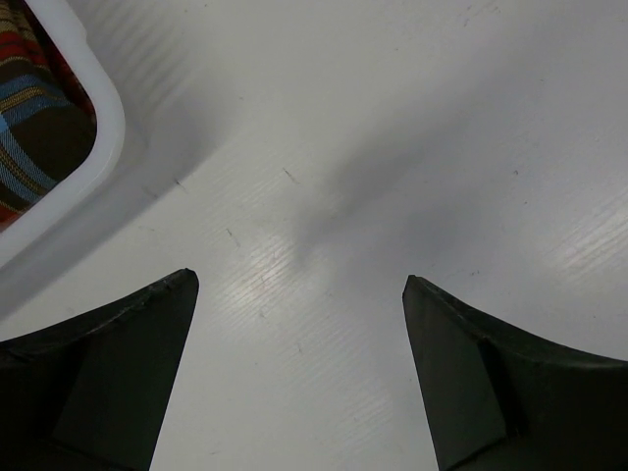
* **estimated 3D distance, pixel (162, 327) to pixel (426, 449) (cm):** 26.1
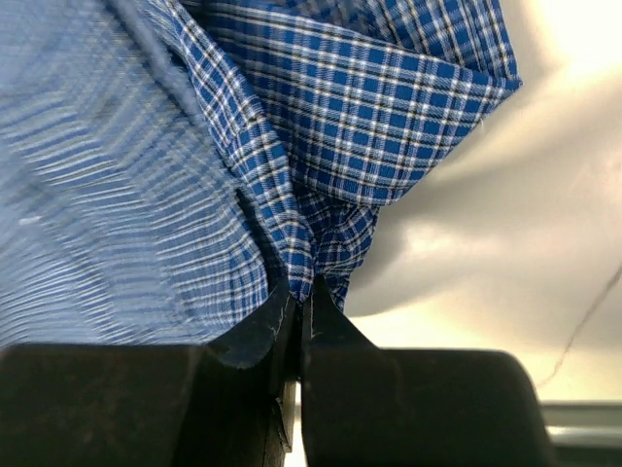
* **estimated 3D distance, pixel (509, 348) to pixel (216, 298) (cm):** 14.6
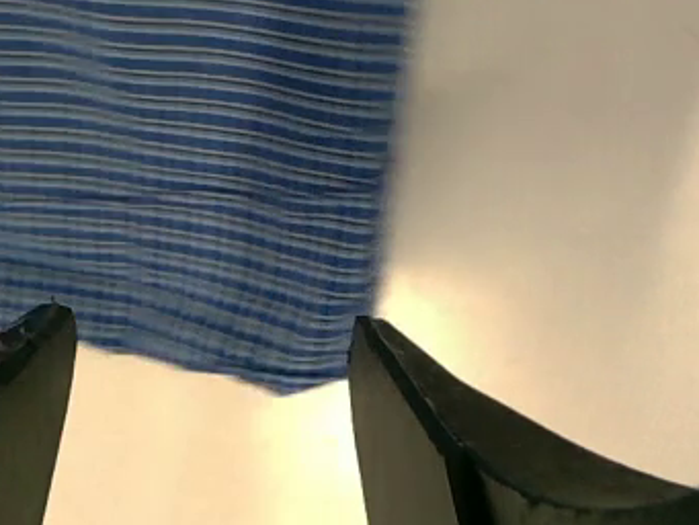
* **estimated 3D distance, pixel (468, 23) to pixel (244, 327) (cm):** 10.7
